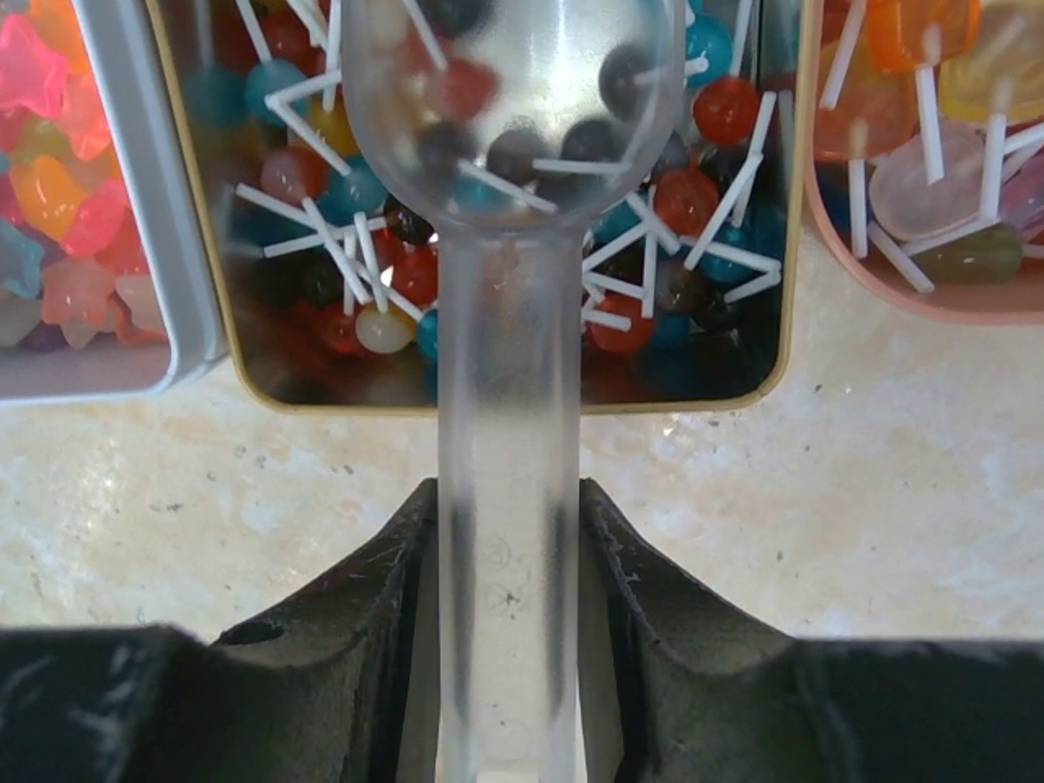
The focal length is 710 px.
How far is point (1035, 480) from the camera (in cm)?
19.1
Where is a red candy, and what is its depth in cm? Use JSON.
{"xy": [728, 101], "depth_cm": 14.5}
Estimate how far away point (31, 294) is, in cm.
18.1
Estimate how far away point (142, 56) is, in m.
0.12
